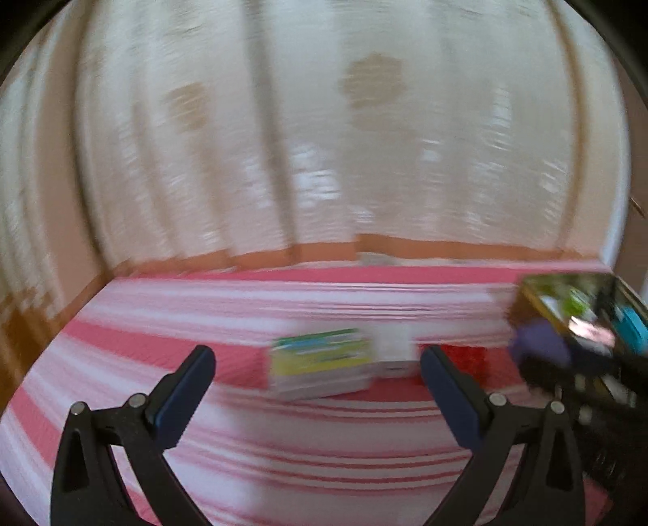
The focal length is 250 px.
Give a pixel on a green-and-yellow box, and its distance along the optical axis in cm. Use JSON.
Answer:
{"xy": [320, 364], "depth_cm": 17.3}

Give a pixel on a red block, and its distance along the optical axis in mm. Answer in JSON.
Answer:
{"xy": [466, 358], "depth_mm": 169}

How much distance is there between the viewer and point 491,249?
1.103 feet

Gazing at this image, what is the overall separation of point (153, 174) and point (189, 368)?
338 mm

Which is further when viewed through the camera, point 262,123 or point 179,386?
point 262,123

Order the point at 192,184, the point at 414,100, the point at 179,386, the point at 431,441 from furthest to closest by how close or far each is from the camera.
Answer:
the point at 192,184 > the point at 414,100 > the point at 431,441 > the point at 179,386

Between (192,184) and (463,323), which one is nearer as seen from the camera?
(463,323)

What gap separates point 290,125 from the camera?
0.801ft

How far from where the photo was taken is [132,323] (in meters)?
0.26

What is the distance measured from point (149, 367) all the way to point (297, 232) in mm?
249

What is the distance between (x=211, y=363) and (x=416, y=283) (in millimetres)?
278

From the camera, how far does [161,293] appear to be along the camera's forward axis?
32.4 cm

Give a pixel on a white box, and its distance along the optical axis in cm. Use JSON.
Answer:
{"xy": [395, 348], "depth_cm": 19.0}

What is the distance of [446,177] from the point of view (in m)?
0.28

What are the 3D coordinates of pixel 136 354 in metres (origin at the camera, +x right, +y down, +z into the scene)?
(-0.202, 0.087, 0.214)

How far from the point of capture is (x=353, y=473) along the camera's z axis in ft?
0.39

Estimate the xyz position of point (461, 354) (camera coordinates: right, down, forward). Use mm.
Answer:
(120, 65, 173)

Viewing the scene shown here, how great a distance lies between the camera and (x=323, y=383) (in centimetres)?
16.6

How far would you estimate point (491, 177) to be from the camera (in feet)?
0.90

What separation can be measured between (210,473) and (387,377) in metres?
0.16
